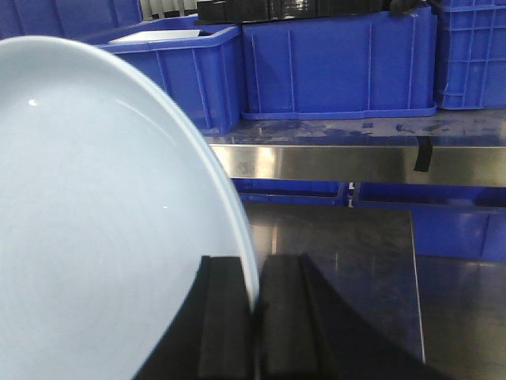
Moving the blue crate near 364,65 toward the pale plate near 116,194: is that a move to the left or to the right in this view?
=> left
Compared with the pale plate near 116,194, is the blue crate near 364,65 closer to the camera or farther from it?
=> farther
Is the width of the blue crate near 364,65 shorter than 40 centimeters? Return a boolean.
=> true
